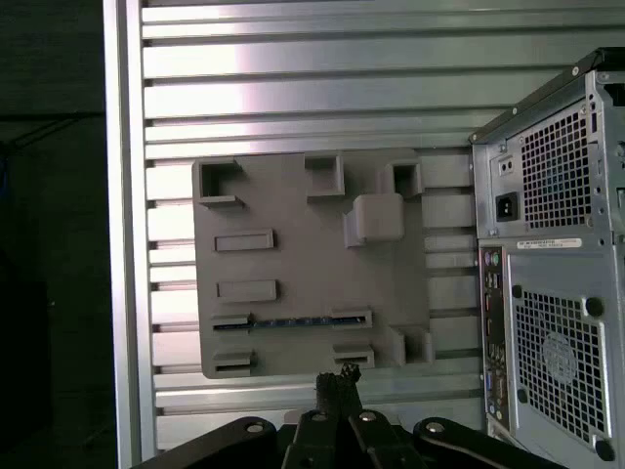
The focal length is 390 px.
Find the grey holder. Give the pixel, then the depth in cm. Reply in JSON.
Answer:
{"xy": [292, 209], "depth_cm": 36.7}

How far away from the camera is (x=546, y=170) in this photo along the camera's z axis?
277 mm

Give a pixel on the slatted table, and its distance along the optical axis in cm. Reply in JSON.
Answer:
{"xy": [292, 88], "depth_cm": 37.6}

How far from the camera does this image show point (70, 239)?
1.164m

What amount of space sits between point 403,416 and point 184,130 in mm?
347

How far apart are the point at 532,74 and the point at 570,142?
0.582ft

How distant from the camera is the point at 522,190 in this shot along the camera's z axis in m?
0.312

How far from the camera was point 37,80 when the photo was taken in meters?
1.185

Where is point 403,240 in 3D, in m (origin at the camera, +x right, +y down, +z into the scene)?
(0.089, 0.001, 0.371)

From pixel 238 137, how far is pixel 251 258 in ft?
0.387

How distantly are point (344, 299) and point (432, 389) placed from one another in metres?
0.121

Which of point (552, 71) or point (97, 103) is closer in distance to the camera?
point (552, 71)

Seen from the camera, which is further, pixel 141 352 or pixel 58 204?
pixel 58 204

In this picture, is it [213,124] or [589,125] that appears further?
[213,124]

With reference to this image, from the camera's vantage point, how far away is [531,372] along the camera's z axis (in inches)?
11.06

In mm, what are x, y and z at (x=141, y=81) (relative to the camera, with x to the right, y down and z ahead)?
(-166, -154, 374)

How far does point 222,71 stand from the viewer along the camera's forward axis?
14.80 inches

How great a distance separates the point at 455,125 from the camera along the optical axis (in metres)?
0.379

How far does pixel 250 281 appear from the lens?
361 millimetres
